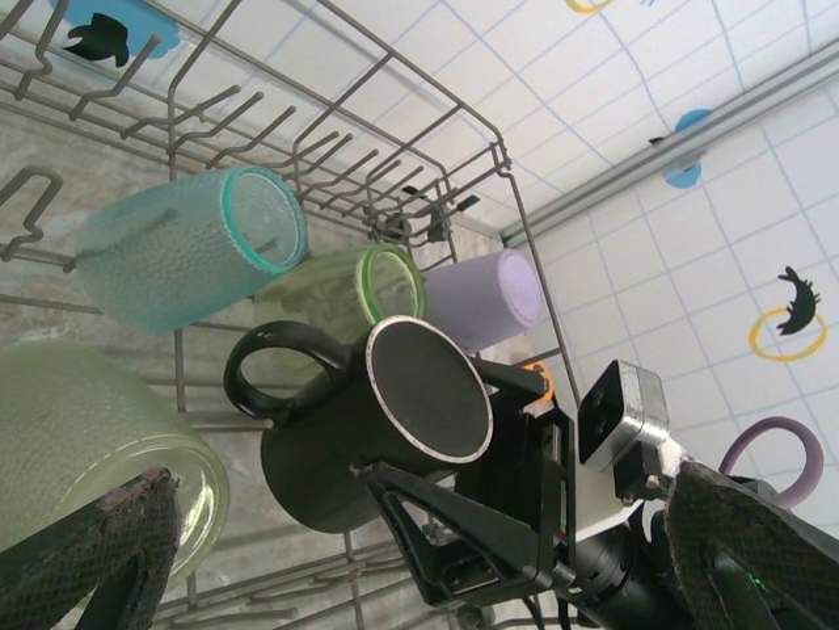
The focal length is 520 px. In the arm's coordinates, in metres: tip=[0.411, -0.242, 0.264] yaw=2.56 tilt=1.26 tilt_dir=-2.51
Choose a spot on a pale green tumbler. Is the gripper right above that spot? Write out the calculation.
Pale green tumbler: pixel (341, 290)
Spot straight below the gripper: (13, 605)
Error right in the picture ≈ 0.073 m
Error up in the picture ≈ 0.163 m
Picture right, in the arm's axes = (cos(yaw), sin(yaw)) = (cos(2.56), sin(2.56)) = (-0.836, 0.549)
Picture up, in the arm's axes = (-sin(yaw), cos(yaw)) = (-0.549, -0.836)
Move = error right × picture right + error up × picture up = 0.073 × (-0.836, 0.549) + 0.163 × (-0.549, -0.836) = (-0.151, -0.096) m
New position = tip + move = (0.411, -0.242) + (-0.151, -0.096) = (0.260, -0.338) m
Distance to move = √((-0.151)² + (-0.096)²) = 0.179 m
Lined up (within 0.02 m)? 0.179 ≥ 0.02, so no
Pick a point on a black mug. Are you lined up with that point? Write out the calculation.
Black mug: pixel (380, 420)
Spot straight below the gripper: (13, 605)
Error right in the picture ≈ 0.064 m
Error up in the picture ≈ 0.061 m
Picture right, in the arm's axes = (cos(yaw), sin(yaw)) = (cos(2.56), sin(2.56)) = (-0.836, 0.549)
Picture up, in the arm's axes = (-sin(yaw), cos(yaw)) = (-0.549, -0.836)
Move = error right × picture right + error up × picture up = 0.064 × (-0.836, 0.549) + 0.061 × (-0.549, -0.836) = (-0.087, -0.016) m
New position = tip + move = (0.411, -0.242) + (-0.087, -0.016) = (0.324, -0.258) m
Distance to move = √((-0.087)² + (-0.016)²) = 0.088 m
Lined up (within 0.02 m)? 0.088 ≥ 0.02, so no
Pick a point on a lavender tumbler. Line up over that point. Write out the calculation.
Lavender tumbler: pixel (487, 295)
Spot straight below the gripper: (13, 605)
Error right in the picture ≈ 0.167 m
Error up in the picture ≈ 0.191 m
Picture right, in the arm's axes = (cos(yaw), sin(yaw)) = (cos(2.56), sin(2.56)) = (-0.836, 0.549)
Picture up, in the arm's axes = (-sin(yaw), cos(yaw)) = (-0.549, -0.836)
Move = error right × picture right + error up × picture up = 0.167 × (-0.836, 0.549) + 0.191 × (-0.549, -0.836) = (-0.244, -0.068) m
New position = tip + move = (0.411, -0.242) + (-0.244, -0.068) = (0.167, -0.310) m
Distance to move = √((-0.244)² + (-0.068)²) = 0.253 m
Lined up to begin with (within 0.02 m)? 0.253 ≥ 0.02, so no
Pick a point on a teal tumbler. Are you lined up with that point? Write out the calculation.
Teal tumbler: pixel (197, 250)
Spot straight below the gripper: (13, 605)
Error right in the picture ≈ -0.014 m (measured in the arm's xy plane; from this camera angle, the point appears right of the landing spot)
Error up in the picture ≈ 0.132 m
Picture right, in the arm's axes = (cos(yaw), sin(yaw)) = (cos(2.56), sin(2.56)) = (-0.836, 0.549)
Picture up, in the arm's axes = (-sin(yaw), cos(yaw)) = (-0.549, -0.836)
Move = error right × picture right + error up × picture up = -0.014 × (-0.836, 0.549) + 0.132 × (-0.549, -0.836) = (-0.061, -0.118) m
New position = tip + move = (0.411, -0.242) + (-0.061, -0.118) = (0.350, -0.360) m
Distance to move = √((-0.061)² + (-0.118)²) = 0.133 m
Lined up (within 0.02 m)? 0.133 ≥ 0.02, so no
